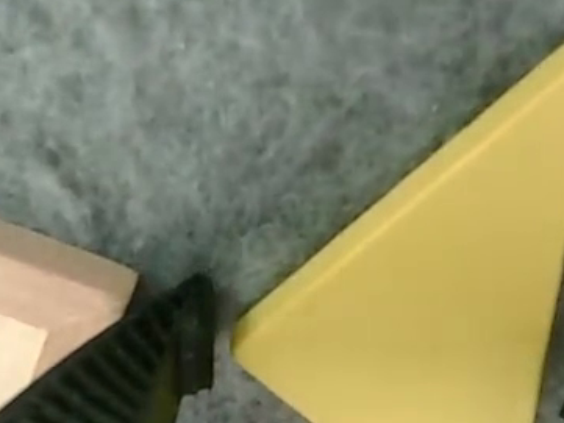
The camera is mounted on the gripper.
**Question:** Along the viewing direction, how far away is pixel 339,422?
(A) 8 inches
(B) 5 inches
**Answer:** B

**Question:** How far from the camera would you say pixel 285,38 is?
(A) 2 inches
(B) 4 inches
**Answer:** B

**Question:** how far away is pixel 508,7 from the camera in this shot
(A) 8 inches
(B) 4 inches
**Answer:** B

